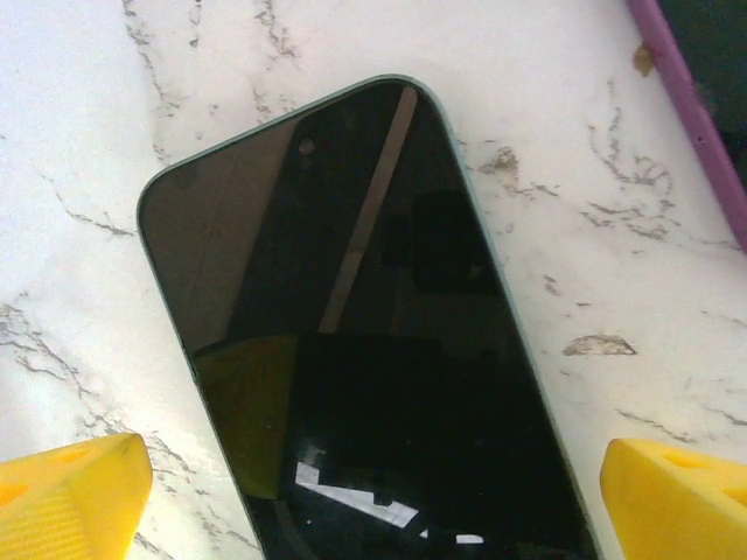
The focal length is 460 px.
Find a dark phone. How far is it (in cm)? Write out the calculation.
Location: (374, 316)
Endpoints: (211, 421), (512, 309)
Span in the image = √((512 - 211)² + (421 - 309)²) = 321 px
Real span ≈ 7.3 cm
Depth = focal length × real span / span in the image = 460 × 7.3 / 321 = 10.5 cm
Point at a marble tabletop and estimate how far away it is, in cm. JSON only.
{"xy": [70, 140], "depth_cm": 11.3}
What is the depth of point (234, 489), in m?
0.113
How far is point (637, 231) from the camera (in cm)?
9.7
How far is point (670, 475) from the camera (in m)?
0.074
